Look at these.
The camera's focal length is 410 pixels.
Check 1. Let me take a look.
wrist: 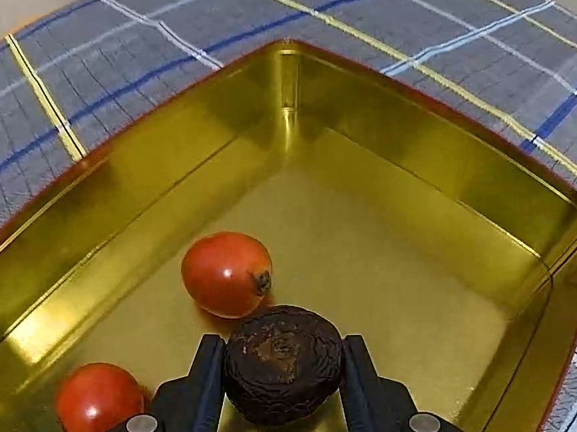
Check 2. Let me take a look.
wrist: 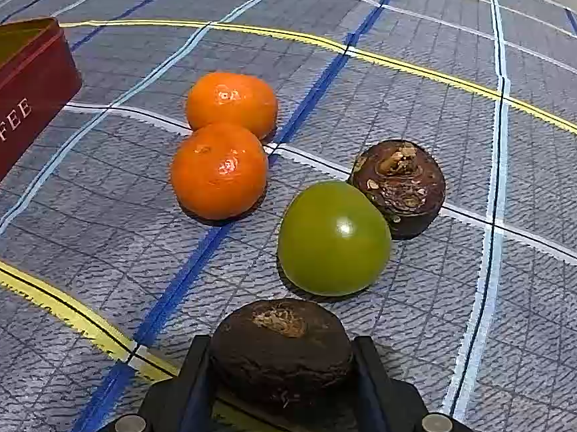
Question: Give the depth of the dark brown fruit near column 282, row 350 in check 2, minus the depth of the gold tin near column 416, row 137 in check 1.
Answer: -7.7 centimeters

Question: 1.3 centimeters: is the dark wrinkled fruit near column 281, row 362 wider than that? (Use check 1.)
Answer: yes

